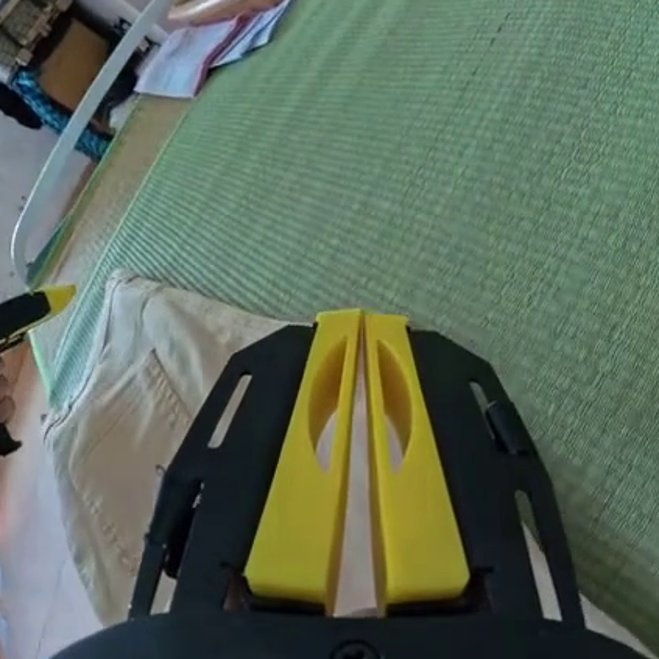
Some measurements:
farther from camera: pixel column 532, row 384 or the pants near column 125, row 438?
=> the pants near column 125, row 438
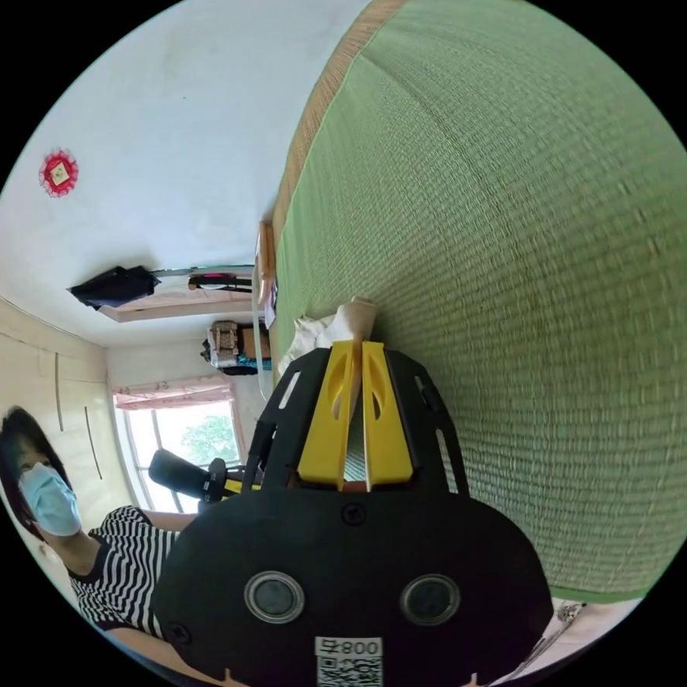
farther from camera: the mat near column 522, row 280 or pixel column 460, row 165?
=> pixel column 460, row 165
